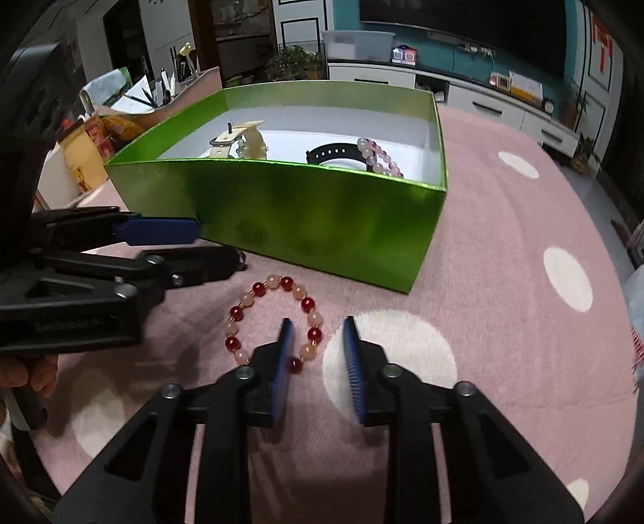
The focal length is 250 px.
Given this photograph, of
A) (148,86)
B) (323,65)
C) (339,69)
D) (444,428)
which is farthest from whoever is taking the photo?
(323,65)

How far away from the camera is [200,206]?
0.146 meters

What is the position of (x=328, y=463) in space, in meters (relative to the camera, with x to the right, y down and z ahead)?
(0.004, 0.092, 0.086)

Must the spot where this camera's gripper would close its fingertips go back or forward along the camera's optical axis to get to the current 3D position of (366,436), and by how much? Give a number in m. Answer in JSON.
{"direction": "back", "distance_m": 0.035}

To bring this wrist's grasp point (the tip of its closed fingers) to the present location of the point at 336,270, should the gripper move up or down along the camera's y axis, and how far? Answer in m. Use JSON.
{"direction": "up", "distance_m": 0.032}

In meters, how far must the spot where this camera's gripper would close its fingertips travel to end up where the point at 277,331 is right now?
0.024

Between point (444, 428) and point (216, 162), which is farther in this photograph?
point (216, 162)

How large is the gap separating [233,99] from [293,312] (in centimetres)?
30.6

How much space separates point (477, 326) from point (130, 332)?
0.166 metres

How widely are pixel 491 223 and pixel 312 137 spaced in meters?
0.222

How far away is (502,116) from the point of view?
1132 millimetres

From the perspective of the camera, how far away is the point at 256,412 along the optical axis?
2.38 inches

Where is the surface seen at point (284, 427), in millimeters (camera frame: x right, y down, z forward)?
(-16, 79, 99)

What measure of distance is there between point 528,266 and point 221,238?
0.777 feet

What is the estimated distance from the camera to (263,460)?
0.287ft

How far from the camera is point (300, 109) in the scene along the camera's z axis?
0.265 m

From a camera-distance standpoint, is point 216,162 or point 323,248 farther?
point 323,248

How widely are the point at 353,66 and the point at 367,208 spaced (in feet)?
5.752

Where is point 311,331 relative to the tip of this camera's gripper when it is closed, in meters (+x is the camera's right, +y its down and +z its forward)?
(-0.005, 0.000, -0.002)

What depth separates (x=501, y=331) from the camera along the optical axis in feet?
0.383

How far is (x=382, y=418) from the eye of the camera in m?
0.061

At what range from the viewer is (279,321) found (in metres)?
0.136

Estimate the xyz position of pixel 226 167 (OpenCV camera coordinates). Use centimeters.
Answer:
(-4.6, -4.7, 11.1)

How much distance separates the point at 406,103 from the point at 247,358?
0.906 ft

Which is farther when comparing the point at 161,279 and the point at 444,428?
the point at 161,279

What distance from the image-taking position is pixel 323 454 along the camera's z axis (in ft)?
0.293

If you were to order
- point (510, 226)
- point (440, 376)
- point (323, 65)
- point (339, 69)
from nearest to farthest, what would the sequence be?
point (440, 376) → point (510, 226) → point (339, 69) → point (323, 65)
